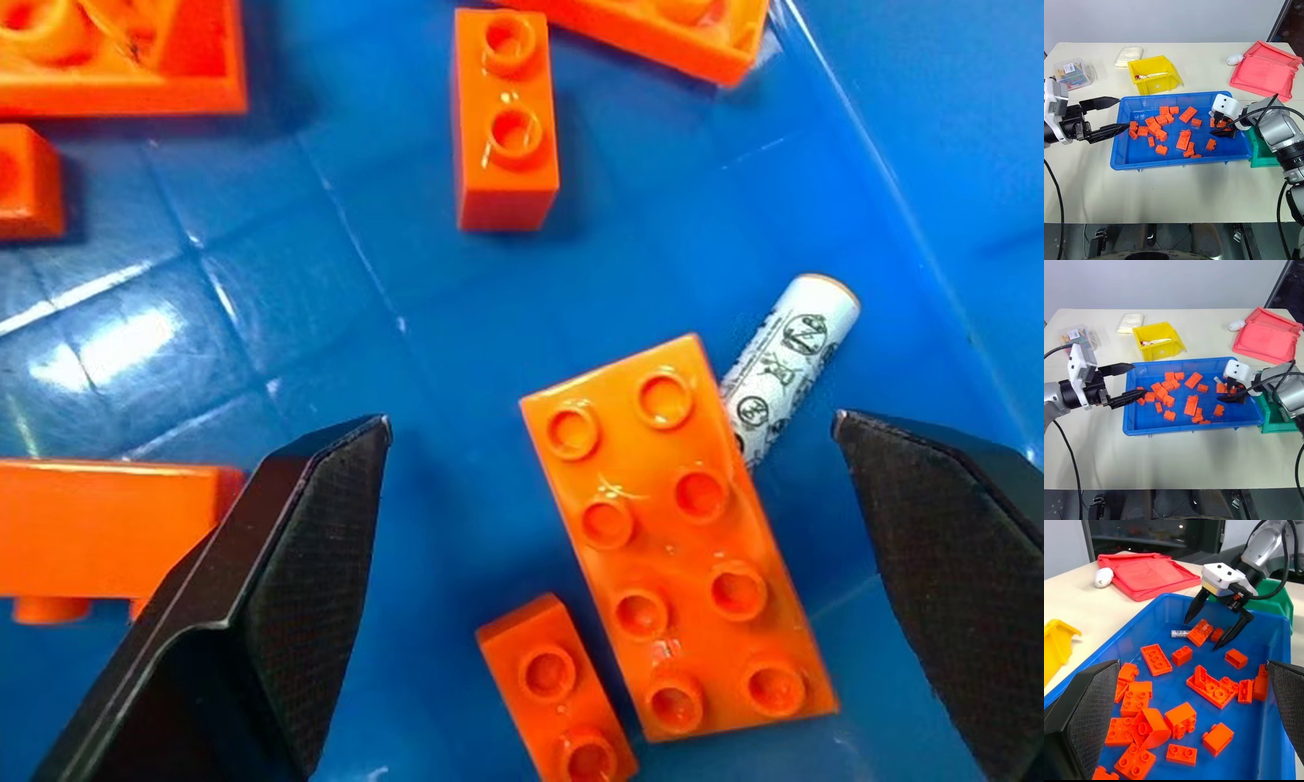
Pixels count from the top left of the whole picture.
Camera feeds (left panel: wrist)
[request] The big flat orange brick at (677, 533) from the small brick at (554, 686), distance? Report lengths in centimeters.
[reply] About 3.2 cm, straight-line.
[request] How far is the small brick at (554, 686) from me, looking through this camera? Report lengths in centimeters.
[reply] 10.3 cm, roughly.
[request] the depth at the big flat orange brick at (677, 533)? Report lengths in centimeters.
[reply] Estimated at 10.0 cm.
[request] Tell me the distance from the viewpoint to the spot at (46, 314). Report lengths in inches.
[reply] 4.4 in or so.
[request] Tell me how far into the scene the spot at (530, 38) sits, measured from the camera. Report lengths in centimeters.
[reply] Approximately 10.7 cm.
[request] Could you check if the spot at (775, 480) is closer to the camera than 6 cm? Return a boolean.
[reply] false
